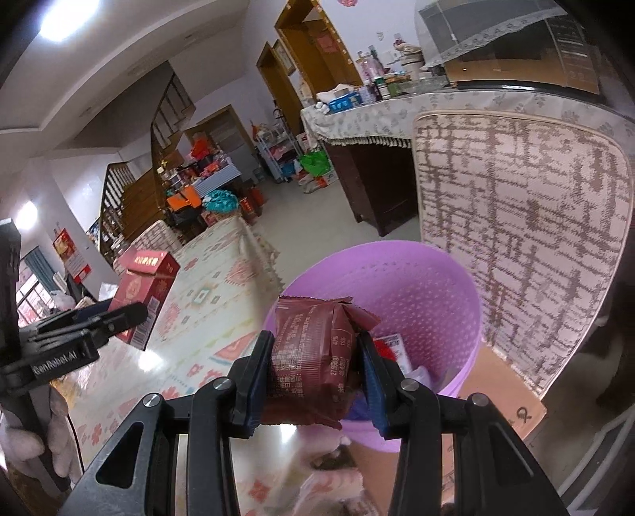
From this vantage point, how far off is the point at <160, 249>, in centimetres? 101.4
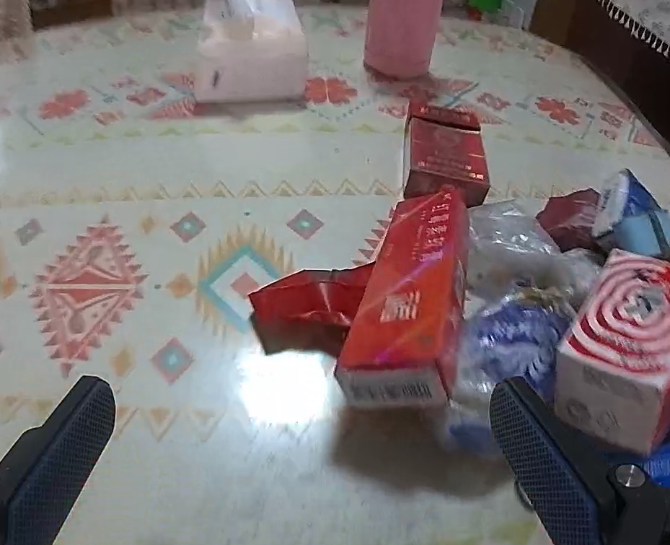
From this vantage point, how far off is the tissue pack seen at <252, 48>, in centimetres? 31.2
